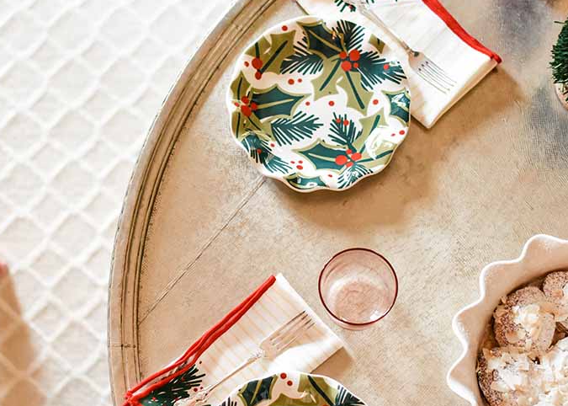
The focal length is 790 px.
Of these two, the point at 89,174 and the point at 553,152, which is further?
the point at 89,174

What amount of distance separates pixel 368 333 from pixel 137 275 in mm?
319

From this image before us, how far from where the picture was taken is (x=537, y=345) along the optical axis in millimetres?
956

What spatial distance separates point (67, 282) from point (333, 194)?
0.91m

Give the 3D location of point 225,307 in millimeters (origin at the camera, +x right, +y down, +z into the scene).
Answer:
(-79, 140, 1062)

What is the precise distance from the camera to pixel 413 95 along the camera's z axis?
3.67 ft

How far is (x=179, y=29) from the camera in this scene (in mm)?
1913

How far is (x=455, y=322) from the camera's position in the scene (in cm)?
94

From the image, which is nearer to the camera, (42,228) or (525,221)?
(525,221)

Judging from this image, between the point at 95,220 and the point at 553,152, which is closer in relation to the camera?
the point at 553,152

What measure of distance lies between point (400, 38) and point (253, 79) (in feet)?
0.73

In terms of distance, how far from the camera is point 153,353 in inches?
41.3

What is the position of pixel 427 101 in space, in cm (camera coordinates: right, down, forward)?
(20, -14, 111)

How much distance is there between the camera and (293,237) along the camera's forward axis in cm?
108

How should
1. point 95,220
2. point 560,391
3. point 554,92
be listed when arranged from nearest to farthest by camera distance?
point 560,391, point 554,92, point 95,220

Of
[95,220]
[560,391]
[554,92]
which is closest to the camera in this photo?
[560,391]

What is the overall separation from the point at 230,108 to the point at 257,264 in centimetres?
22

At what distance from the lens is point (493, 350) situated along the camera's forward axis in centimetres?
97

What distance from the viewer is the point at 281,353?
1048 mm

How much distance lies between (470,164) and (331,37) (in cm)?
27

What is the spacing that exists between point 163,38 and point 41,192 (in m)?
0.46

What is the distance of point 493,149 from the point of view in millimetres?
1098

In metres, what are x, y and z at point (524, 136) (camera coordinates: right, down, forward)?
(0.34, -0.09, 1.10)
